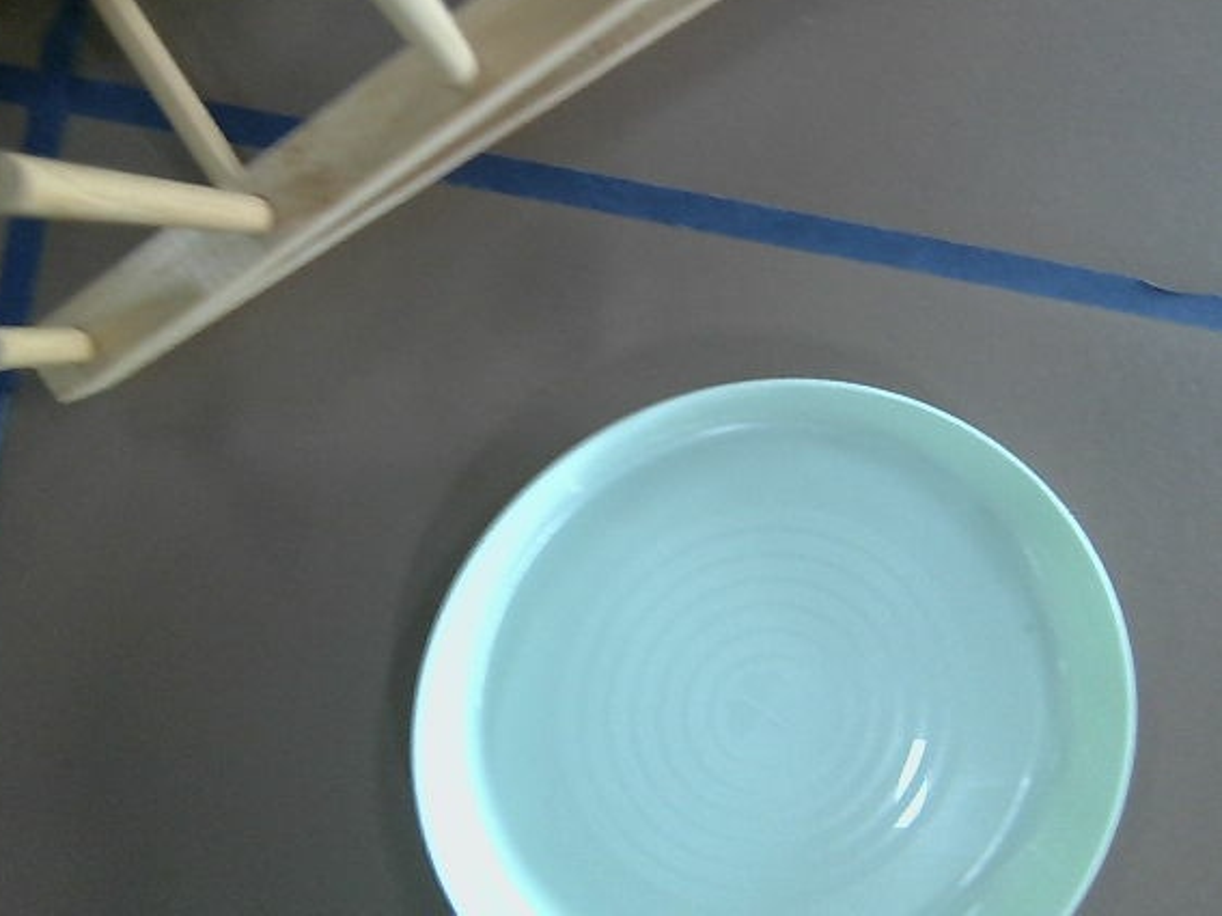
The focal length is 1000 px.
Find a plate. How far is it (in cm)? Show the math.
Location: (783, 651)
Edges: (427, 647), (1128, 647)
Apparent size = 1128 - 427 = 701 px
Physical size: about 19.0 cm
Depth = focal length * physical size / apparent size = 1000 * 19.0 / 701 = 27.1 cm
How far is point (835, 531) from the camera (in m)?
0.274
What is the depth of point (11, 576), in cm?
26.7
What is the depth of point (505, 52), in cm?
22.3
